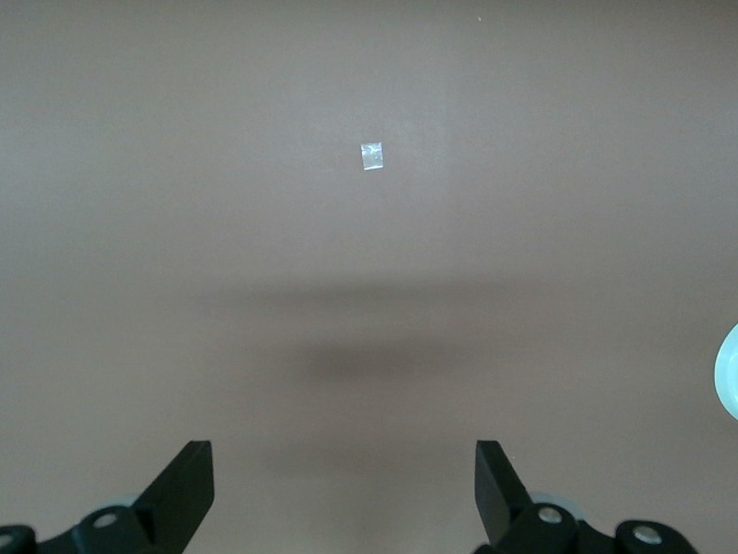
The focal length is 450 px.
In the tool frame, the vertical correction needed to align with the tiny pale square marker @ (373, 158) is 17.7 cm up.
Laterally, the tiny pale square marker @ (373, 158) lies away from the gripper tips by 1.0 cm to the right.
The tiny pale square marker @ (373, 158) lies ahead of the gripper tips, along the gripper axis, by 39.0 cm.
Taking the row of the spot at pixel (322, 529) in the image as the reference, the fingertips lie above it.
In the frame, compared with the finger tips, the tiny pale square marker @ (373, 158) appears higher.
